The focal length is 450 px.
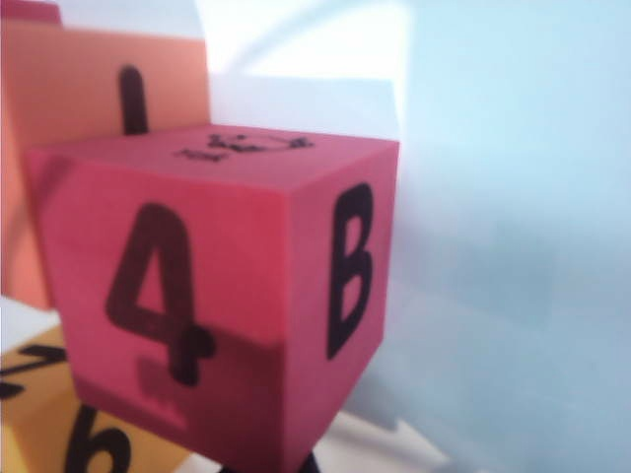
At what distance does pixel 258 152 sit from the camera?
0.080 m

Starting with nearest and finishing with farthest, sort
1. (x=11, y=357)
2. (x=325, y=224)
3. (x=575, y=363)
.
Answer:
(x=325, y=224), (x=575, y=363), (x=11, y=357)

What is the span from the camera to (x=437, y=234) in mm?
100

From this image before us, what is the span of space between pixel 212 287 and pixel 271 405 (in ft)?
0.065

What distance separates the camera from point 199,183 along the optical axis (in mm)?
61

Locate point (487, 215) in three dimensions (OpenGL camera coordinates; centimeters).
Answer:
(3.5, 0.4, -9.4)

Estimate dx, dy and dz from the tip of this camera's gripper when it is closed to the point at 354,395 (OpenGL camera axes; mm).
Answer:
(18, -8, -29)

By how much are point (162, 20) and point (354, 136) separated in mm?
59

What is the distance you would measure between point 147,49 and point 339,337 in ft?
0.230

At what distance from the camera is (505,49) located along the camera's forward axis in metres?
0.083

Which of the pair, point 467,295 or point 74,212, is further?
point 467,295

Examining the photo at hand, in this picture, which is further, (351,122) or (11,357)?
(11,357)

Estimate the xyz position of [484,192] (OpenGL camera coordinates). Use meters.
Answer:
(0.034, 0.009, -0.093)

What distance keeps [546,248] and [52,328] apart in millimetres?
163

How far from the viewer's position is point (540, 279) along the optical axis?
9.4cm

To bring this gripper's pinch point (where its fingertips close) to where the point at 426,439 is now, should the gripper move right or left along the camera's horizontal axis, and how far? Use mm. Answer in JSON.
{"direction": "right", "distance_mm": 37}

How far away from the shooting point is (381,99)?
0.096 m

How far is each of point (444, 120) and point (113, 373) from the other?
8.0 centimetres

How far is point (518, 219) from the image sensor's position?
0.092 metres

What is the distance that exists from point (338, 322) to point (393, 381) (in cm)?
4.6

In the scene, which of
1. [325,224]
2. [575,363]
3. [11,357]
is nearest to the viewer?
[325,224]

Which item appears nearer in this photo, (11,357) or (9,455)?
(9,455)

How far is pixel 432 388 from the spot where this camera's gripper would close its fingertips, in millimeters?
41

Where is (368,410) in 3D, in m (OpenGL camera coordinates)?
(0.013, -0.049, -0.124)

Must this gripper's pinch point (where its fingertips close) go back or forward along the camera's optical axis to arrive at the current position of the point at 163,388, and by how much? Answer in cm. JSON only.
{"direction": "back", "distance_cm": 2.0}

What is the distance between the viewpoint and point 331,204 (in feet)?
0.225

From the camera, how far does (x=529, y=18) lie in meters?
0.080
